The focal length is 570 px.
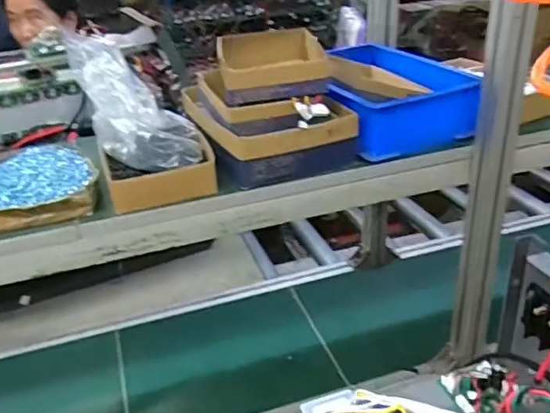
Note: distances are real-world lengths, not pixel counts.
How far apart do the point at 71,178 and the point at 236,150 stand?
0.705ft

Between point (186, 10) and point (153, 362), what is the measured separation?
1833 millimetres

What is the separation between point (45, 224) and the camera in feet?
2.229

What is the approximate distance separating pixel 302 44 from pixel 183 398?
2.082 ft

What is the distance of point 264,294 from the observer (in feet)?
3.984

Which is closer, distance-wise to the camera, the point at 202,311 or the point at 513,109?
the point at 513,109

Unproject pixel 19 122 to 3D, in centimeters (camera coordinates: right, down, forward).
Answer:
(-51.7, -17.1, 114.8)

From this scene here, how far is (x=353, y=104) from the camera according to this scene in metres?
0.742

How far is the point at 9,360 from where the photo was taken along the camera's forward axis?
1073mm

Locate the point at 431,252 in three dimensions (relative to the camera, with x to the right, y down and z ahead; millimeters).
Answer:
(349, 103, 1274)

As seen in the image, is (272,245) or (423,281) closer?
(423,281)

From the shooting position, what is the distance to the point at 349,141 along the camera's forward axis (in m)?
0.763

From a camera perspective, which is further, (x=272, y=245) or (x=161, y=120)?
(x=272, y=245)

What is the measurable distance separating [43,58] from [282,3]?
69.37 inches

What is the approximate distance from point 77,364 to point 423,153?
736mm

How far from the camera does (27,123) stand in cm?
115.4

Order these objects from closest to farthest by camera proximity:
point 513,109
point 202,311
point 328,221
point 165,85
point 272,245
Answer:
point 513,109, point 202,311, point 165,85, point 272,245, point 328,221

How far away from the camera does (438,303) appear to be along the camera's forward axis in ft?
3.979

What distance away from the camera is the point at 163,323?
3.808 feet

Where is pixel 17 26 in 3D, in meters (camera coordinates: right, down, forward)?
(-0.697, -0.488, 1.537)

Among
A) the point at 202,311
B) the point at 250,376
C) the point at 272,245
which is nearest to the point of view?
the point at 250,376

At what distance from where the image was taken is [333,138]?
0.747 metres

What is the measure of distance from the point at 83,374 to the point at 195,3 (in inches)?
74.54
